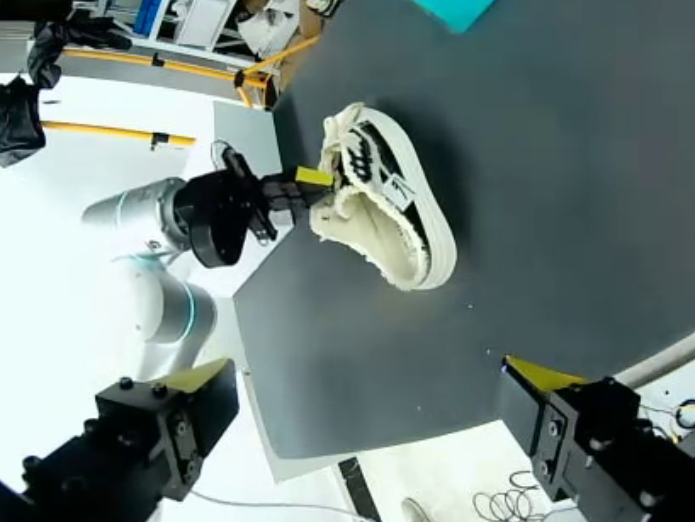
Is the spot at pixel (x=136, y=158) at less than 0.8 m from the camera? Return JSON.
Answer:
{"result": false}
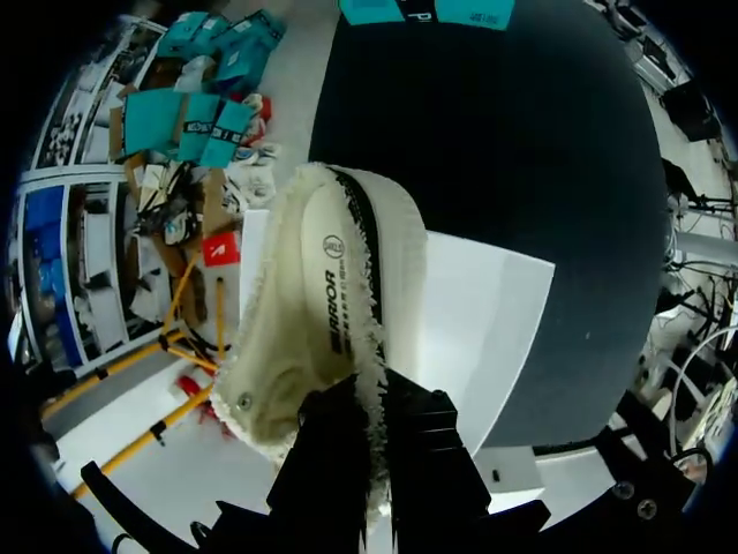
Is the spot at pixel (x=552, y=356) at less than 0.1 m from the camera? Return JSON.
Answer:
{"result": false}
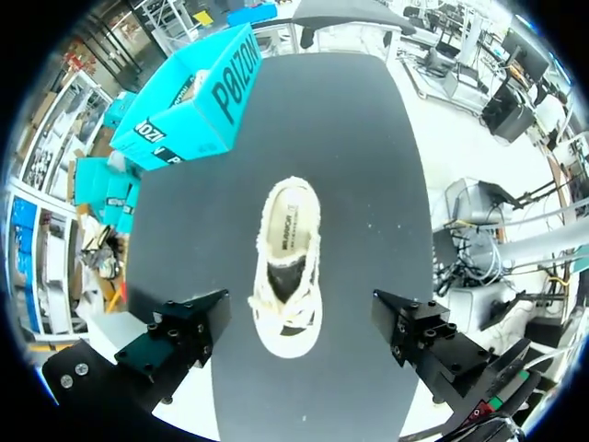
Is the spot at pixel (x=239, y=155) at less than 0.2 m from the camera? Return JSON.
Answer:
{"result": false}
